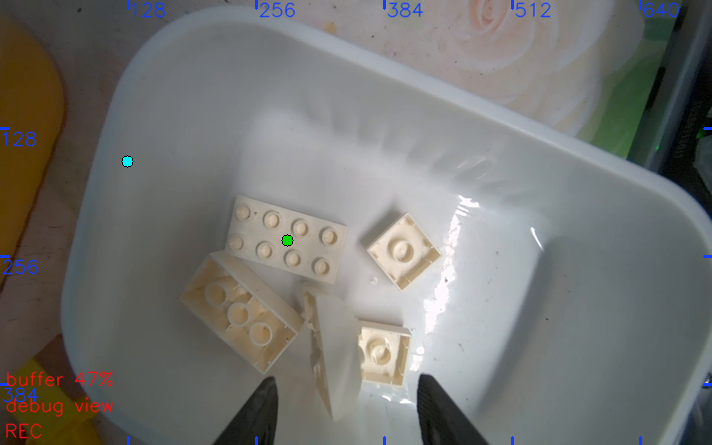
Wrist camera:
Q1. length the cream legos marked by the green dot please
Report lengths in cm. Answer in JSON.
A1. {"value_cm": 6.3}

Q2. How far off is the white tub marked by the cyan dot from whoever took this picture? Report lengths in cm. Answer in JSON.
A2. {"value_cm": 9.8}

